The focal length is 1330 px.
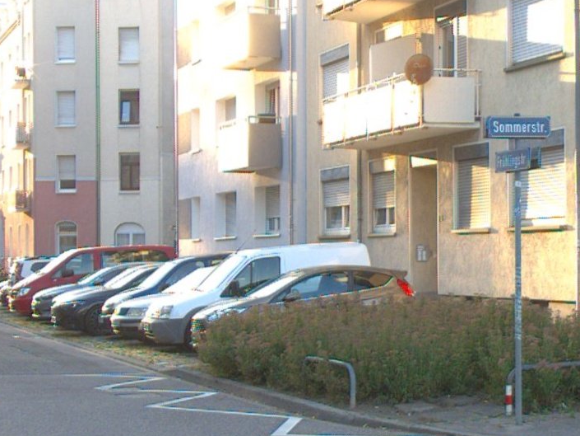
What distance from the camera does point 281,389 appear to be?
16.0 m

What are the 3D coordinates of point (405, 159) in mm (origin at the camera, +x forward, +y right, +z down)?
(28869, 2512, -1218)

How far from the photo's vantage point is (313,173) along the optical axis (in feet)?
113

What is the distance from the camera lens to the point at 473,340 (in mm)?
15644

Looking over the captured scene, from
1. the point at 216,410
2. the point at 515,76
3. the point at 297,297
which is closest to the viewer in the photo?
the point at 216,410

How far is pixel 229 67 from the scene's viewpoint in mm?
38200

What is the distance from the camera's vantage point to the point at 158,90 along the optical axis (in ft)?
247

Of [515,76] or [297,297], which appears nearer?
[297,297]

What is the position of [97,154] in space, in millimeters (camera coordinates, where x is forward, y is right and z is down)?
(75790, -10800, -3389)

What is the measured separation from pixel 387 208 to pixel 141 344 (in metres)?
7.09

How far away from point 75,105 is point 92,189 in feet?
15.4

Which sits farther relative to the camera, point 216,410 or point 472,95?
point 472,95

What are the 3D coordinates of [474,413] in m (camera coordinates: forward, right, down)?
(13.38, 1.87, 1.89)

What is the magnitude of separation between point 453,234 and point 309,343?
11.2 meters

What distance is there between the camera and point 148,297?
85.2 feet

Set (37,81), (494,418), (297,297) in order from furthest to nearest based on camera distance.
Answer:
1. (37,81)
2. (297,297)
3. (494,418)

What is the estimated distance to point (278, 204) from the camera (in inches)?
1472

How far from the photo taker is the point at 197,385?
57.9 feet

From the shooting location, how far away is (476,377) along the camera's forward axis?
50.8 feet

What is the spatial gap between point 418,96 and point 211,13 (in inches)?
715

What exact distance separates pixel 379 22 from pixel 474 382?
16.0 m

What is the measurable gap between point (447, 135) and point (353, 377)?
12738 millimetres

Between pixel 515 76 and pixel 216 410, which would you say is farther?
pixel 515 76
